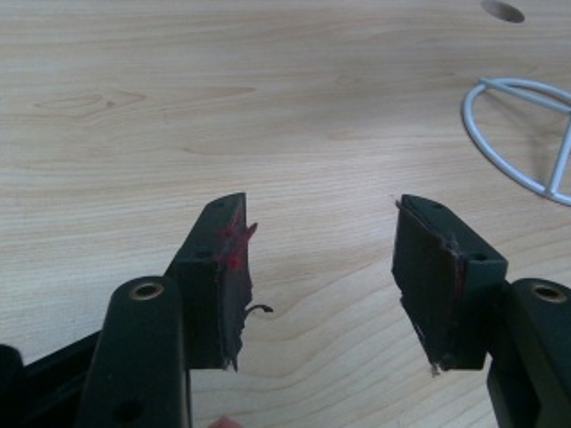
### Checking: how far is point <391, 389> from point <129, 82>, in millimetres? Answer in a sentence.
A string stretched from point <391, 389> to point <129, 82> would measure 232 millimeters.

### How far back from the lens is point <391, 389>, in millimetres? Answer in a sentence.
The photo places point <391, 389> at a depth of 161 millimeters.

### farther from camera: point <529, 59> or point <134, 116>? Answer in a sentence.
Comparing point <529, 59> with point <134, 116>, the object at greater depth is point <529, 59>.

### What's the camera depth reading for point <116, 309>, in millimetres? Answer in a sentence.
The photo places point <116, 309> at a depth of 67 millimeters.

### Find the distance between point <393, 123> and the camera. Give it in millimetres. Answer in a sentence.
The z-distance from the camera to point <393, 123> is 269 millimeters.

